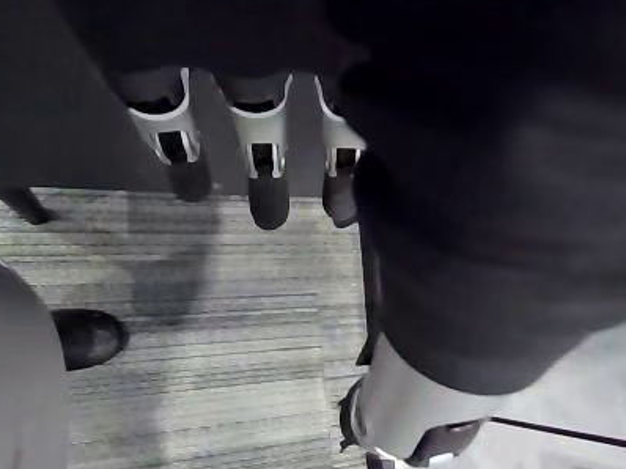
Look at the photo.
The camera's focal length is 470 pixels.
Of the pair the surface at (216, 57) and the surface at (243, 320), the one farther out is the surface at (243, 320).
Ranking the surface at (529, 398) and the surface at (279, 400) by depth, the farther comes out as the surface at (279, 400).
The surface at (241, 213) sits 0.663 m from the camera.
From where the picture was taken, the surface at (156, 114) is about 0.126 m away.
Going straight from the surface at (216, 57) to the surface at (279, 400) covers 0.610 m.
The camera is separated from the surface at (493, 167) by 0.057 m.
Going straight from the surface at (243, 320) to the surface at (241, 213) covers 0.147 m.
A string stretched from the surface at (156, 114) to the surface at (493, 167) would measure 0.095 m.
